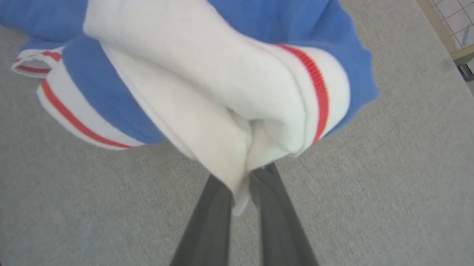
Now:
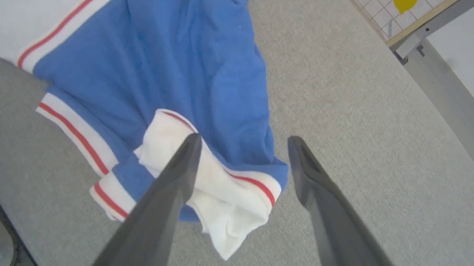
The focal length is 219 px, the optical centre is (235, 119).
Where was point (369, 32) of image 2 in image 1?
[448, 68]
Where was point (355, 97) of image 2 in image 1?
[412, 168]
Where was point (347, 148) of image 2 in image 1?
[386, 242]
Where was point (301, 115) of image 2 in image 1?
[331, 193]
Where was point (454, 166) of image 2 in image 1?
out of view
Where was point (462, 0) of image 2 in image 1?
out of view
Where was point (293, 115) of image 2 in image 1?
[320, 192]
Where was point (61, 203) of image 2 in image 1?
[34, 262]
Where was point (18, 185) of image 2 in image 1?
out of view
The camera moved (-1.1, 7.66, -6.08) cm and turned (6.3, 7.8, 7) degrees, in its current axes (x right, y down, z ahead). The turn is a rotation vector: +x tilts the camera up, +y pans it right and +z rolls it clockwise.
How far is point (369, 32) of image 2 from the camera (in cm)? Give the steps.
Match in image 1: (448, 68)
Lens distortion: too large to triangulate
Estimated depth ≈ 32.2 cm
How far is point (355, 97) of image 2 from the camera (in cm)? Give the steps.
Match in image 1: (412, 168)
Lens distortion: too large to triangulate
Estimated depth ≈ 27.1 cm
